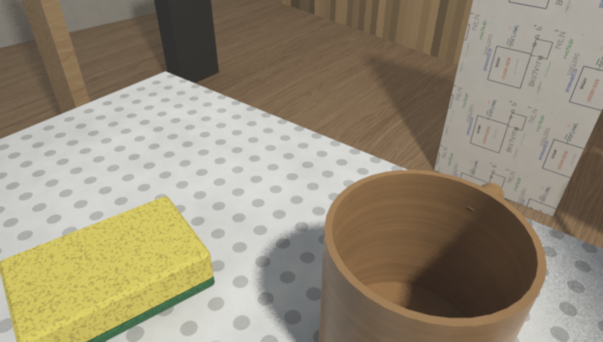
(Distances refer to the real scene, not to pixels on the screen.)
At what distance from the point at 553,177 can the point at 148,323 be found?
62.05 inches

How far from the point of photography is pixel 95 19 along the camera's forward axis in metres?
3.11

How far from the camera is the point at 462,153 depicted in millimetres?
1676

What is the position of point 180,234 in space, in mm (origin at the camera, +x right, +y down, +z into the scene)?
(-68, 35, 251)

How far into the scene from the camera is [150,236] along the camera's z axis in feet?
0.82

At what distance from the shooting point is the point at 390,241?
23.4 centimetres

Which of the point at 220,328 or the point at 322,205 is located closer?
the point at 220,328

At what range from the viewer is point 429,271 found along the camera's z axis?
0.791ft

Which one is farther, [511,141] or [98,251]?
[511,141]

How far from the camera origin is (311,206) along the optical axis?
0.31m

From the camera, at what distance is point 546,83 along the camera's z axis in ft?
4.53

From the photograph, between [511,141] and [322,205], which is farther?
[511,141]

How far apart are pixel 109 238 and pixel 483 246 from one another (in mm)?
196

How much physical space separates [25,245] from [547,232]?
0.34 m

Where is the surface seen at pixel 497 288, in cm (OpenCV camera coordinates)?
(9.0, 5.4, 20.4)

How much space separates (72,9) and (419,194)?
132.89 inches

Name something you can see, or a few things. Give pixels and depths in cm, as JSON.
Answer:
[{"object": "mug", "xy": [427, 261], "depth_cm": 23.9}]

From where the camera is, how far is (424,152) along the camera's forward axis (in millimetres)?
1895
